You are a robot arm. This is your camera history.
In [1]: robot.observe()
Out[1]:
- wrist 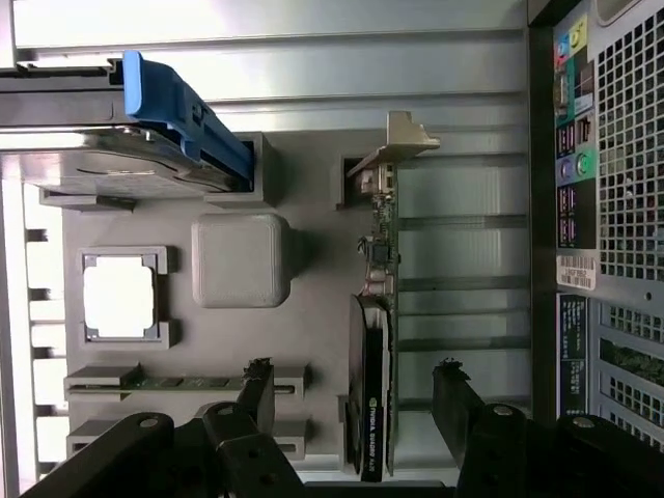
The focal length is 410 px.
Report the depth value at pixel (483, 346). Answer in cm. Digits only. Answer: 26.5
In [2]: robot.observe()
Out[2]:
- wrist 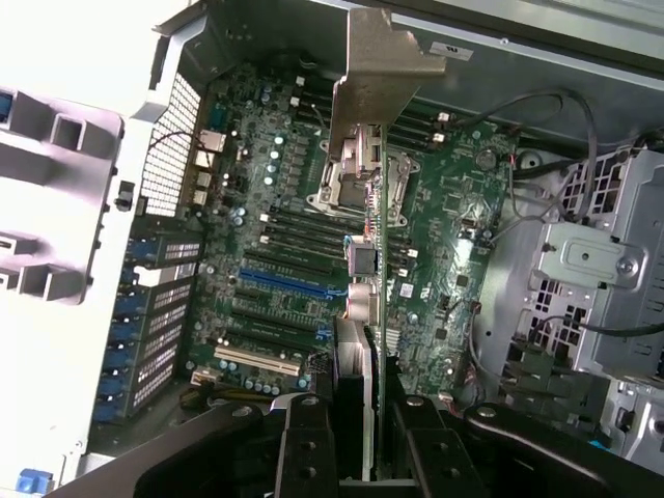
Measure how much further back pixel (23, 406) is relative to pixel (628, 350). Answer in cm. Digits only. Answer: 9.7
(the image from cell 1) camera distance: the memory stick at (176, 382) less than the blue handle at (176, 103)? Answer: nope
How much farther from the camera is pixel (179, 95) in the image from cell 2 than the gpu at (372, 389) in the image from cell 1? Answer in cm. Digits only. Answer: 13.2
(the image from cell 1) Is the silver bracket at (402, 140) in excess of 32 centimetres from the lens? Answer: nope
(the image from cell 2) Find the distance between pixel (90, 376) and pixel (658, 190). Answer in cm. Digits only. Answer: 45.6
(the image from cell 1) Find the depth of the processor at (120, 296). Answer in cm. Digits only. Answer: 25.0
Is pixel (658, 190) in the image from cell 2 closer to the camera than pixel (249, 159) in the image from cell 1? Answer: nope
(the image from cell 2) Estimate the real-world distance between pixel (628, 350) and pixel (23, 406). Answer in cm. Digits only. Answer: 59.5
